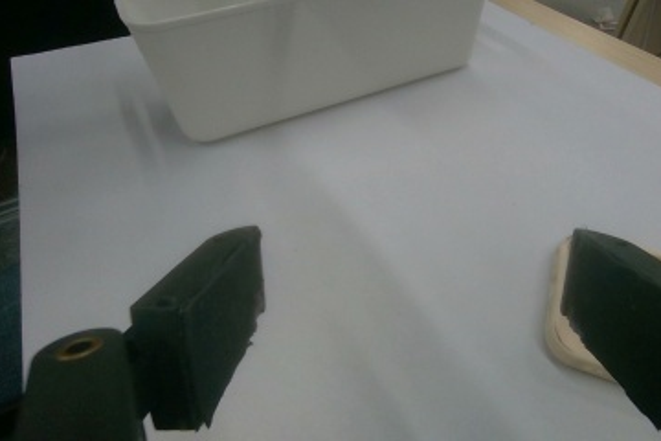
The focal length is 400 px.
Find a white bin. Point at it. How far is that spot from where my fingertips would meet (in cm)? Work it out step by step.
Where the fingertips would meet: at (409, 243), depth ≈ 11.2 cm
White bin: at (256, 61), depth ≈ 27.2 cm
Ahead = object depth - fingertip depth = 27.2 - 11.2 = 16.0 cm
Right of the fingertips ≈ -9.2 cm
Down from the fingertips ≈ -11.5 cm
Total distance = √(ahead² + right² + down²) = √(16.0² + (-9.2)² + (-11.5)²) = 21.7 cm
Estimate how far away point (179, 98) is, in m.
0.27
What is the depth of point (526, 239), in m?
0.24
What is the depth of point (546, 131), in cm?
30.8
